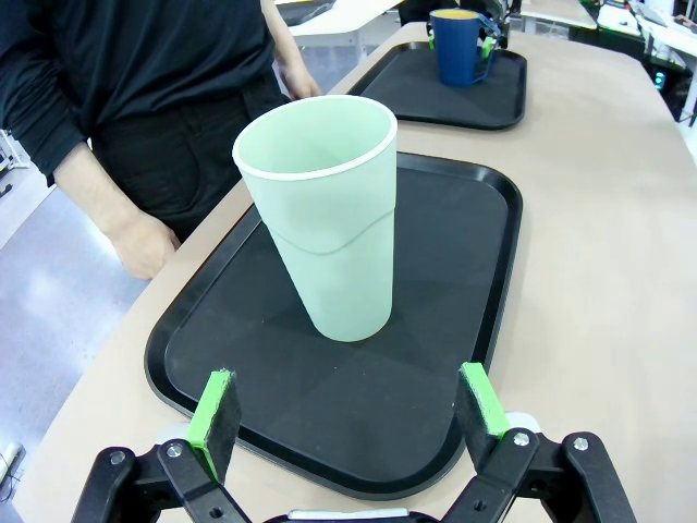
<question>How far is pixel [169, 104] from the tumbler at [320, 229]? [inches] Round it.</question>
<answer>About 14 inches.</answer>
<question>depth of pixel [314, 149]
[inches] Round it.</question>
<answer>About 9 inches.</answer>
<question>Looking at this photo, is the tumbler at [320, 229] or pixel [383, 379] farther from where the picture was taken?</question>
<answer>Pixel [383, 379].</answer>
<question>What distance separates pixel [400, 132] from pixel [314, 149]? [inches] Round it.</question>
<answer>About 11 inches.</answer>
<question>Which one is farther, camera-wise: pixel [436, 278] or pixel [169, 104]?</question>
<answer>Pixel [169, 104].</answer>
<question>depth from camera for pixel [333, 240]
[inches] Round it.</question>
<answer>About 8 inches.</answer>
